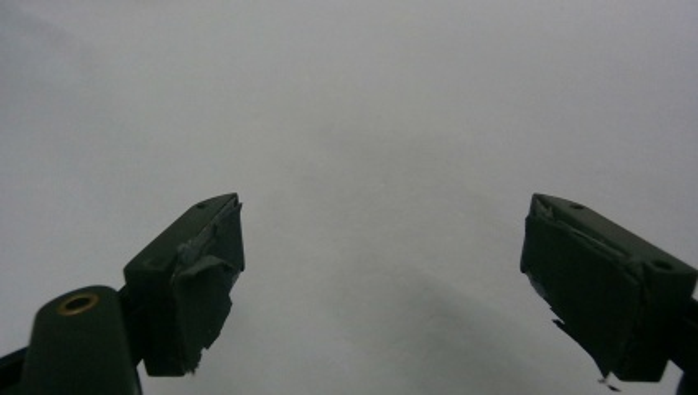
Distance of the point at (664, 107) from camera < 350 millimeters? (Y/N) Y
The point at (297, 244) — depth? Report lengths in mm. Around 143 millimeters.
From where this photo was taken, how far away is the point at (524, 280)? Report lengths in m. 0.132 meters or so.
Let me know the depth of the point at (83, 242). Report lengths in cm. Roughly 14.5 centimeters.
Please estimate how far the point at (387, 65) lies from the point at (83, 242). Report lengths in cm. ~17.4 centimeters
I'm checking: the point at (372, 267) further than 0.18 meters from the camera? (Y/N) N
